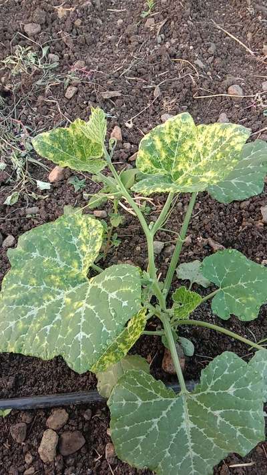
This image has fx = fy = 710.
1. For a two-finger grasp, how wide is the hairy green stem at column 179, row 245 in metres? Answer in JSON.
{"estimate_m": 0.008}
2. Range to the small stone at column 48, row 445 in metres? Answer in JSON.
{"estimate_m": 0.939}
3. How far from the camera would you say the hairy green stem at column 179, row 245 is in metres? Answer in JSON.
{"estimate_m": 0.954}
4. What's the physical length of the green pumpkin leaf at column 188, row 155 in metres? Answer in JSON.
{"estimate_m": 0.140}
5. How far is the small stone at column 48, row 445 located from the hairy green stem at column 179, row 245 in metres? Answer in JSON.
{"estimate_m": 0.319}
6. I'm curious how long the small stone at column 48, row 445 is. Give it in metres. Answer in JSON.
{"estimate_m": 0.046}
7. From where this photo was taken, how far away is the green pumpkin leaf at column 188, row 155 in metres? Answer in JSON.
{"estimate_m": 0.871}
